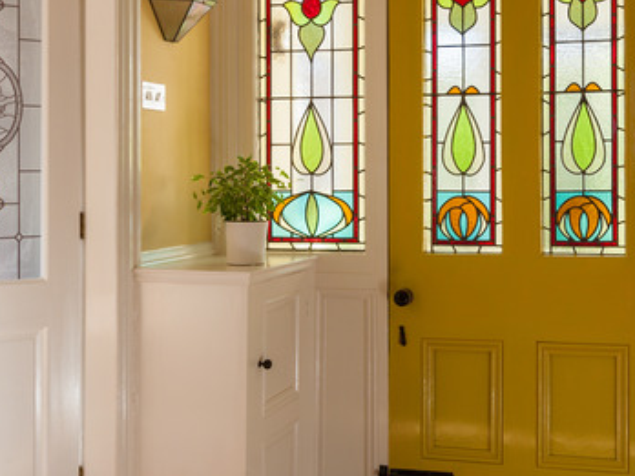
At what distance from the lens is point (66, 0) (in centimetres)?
317

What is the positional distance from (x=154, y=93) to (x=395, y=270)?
107cm

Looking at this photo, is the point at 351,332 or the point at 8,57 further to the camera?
the point at 351,332

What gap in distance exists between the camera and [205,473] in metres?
3.18

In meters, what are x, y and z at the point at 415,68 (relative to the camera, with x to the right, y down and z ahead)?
(0.36, -0.63, 3.51)

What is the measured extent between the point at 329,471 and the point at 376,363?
1.54 ft

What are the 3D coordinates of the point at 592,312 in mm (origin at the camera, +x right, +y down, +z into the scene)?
(985, 271, 3317)

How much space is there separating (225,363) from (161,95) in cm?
97

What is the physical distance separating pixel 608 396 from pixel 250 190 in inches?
57.7

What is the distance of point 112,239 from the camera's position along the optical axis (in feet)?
10.4

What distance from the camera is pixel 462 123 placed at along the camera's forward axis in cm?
347

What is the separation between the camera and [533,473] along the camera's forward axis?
3431 mm

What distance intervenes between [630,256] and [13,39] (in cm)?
216

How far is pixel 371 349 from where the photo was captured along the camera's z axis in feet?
11.9

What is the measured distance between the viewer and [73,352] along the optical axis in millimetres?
3232

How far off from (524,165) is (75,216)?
5.05 ft

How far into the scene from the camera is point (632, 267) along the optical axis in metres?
3.26

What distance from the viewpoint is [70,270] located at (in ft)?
10.5

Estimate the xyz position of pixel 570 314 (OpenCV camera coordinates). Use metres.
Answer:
(0.91, 0.28, 3.35)
